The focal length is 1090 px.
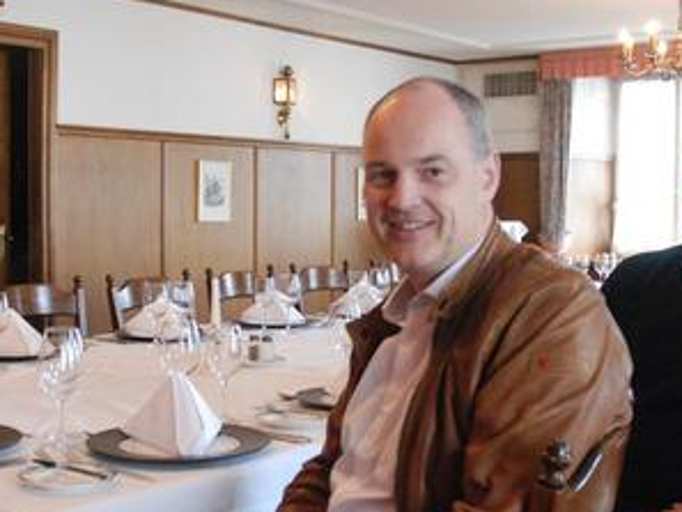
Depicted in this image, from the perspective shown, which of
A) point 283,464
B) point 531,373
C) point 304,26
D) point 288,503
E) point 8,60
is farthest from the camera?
point 304,26

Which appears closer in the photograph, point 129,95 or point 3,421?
point 3,421

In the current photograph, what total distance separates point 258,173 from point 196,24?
144cm

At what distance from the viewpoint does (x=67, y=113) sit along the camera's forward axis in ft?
24.9

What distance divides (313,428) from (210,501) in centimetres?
50

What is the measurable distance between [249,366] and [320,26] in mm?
6443

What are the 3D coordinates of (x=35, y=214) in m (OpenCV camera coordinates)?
(-2.15, -0.29, 7.57)

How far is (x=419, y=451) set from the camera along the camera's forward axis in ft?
5.47

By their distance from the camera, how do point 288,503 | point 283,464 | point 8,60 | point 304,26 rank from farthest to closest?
1. point 304,26
2. point 8,60
3. point 283,464
4. point 288,503

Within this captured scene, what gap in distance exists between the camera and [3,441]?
2.40m

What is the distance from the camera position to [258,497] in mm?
2377

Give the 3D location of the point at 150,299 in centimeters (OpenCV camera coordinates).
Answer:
(-94, 22, 537)

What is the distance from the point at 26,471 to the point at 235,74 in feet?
23.3

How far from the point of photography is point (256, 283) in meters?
6.21

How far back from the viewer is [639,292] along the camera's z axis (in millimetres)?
2720

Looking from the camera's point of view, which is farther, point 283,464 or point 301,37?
point 301,37

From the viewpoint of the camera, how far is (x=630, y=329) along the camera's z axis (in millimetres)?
2666

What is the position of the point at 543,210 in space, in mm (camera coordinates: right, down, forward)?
(2102, -486, 11581)

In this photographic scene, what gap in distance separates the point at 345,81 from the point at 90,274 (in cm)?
359

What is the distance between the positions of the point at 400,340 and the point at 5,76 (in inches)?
269

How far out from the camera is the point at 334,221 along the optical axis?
10.3 metres

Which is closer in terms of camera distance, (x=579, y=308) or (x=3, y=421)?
(x=579, y=308)

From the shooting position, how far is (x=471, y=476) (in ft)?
5.17
